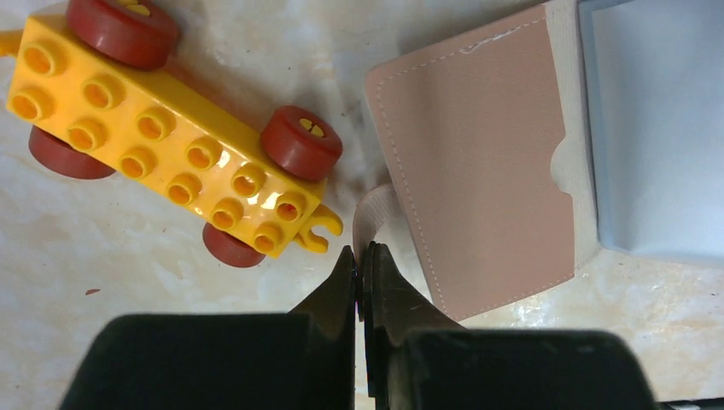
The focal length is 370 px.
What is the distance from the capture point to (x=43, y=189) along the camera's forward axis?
158mm

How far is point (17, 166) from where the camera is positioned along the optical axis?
0.15 meters

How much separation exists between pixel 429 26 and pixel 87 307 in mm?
214

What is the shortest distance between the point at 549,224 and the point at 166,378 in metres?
0.14

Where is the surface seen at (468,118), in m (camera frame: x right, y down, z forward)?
(0.033, -0.028, 0.120)

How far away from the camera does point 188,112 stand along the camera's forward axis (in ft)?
0.37

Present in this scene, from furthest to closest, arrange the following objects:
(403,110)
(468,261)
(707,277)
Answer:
(707,277) → (468,261) → (403,110)

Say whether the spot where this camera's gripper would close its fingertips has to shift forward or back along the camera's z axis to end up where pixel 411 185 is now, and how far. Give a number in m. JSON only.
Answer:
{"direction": "back", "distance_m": 0.023}

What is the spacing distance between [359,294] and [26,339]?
220 mm

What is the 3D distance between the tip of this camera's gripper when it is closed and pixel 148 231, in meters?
0.10

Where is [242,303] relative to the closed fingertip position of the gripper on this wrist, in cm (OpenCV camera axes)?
(-6.4, 3.1, 3.8)

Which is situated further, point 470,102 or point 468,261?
point 468,261

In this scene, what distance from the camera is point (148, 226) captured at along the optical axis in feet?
0.54

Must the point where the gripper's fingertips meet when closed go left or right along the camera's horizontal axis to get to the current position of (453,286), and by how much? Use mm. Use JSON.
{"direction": "right", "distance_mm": 34}

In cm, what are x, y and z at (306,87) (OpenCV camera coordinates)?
(-2.3, -4.3, 13.4)

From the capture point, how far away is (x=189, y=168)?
0.12 metres

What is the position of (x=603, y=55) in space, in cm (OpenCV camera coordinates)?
(7.7, -4.9, 11.9)

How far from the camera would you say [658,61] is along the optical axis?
0.11 metres

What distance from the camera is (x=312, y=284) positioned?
18.0 centimetres

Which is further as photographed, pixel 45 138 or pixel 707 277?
pixel 707 277

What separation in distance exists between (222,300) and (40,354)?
0.12 m

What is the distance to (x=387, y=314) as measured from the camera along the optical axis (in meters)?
0.08

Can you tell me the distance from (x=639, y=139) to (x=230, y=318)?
5.54 inches

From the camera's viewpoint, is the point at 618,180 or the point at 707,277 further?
the point at 707,277

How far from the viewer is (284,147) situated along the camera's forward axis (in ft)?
0.39

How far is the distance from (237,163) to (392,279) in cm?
6.1

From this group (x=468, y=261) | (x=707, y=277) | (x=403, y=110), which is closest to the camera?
(x=403, y=110)
